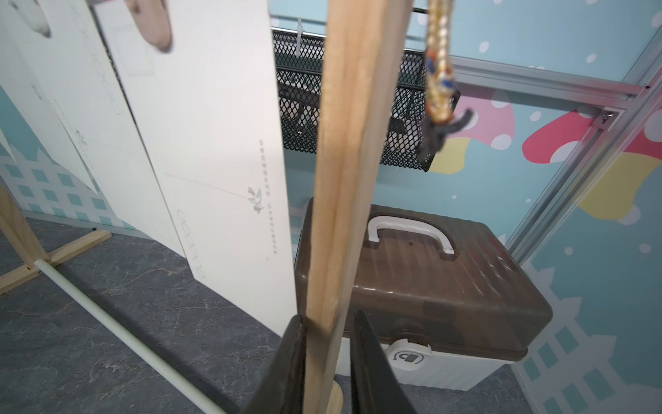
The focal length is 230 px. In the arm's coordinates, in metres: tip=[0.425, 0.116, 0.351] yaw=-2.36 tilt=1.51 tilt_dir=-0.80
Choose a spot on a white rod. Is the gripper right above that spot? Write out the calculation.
White rod: pixel (191, 393)
Going straight down, the gripper lands at: (327, 332)
Offset right in the image ≈ -0.155 m
Offset up in the image ≈ 0.104 m (measured parallel to the ground, though from here the point appears below the landing spot)
Image right, in the arm's axes = (cos(yaw), sin(yaw)) = (cos(-2.36), sin(-2.36)) = (-0.710, -0.704)
Image up, in the arm's axes = (-sin(yaw), cos(yaw)) = (0.704, -0.710)
Move = offset right · image right + offset up · image up = -0.155 · (-0.710, -0.704) + 0.104 · (0.704, -0.710) = (0.183, 0.035) m
Goal = tip + move = (0.425, 0.116) + (0.183, 0.035) = (0.608, 0.151) m
Length of the move = √(0.183² + 0.035²) = 0.186 m
Lined up (within 0.02 m)? 0.186 ≥ 0.02, so no
